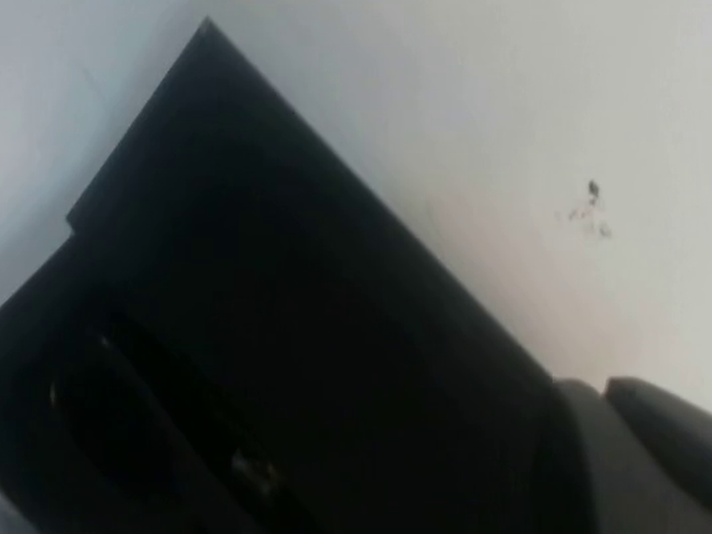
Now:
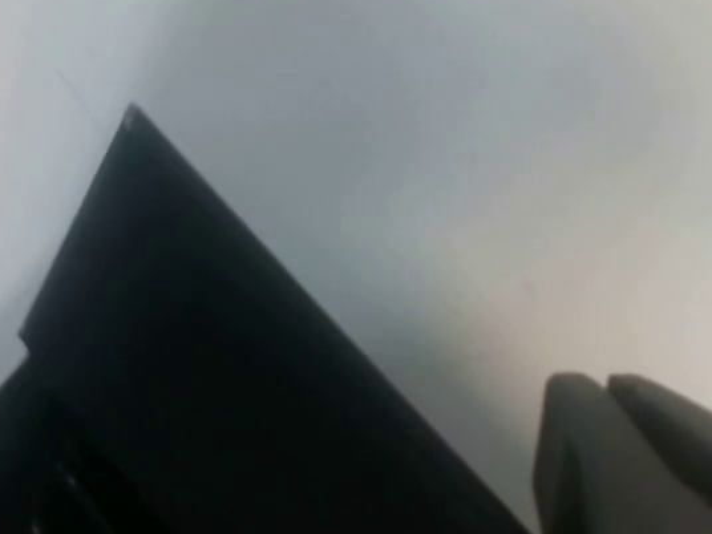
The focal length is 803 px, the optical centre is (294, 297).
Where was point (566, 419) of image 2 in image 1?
on the gripper
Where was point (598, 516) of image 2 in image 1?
on the gripper
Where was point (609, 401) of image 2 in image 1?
on the gripper
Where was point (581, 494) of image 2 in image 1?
on the gripper
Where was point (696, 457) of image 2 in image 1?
on the gripper
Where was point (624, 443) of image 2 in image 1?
on the gripper
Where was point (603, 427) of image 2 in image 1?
on the gripper
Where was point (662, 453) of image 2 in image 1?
on the gripper
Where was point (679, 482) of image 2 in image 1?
on the gripper
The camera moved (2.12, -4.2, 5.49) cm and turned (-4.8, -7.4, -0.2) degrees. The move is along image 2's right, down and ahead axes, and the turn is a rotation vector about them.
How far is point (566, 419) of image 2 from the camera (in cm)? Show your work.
In image 1: it moves with the camera, so can't triangulate
Depth ≈ 10.4 cm
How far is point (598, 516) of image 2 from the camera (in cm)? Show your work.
In image 1: it moves with the camera, so can't triangulate
Depth ≈ 8.1 cm
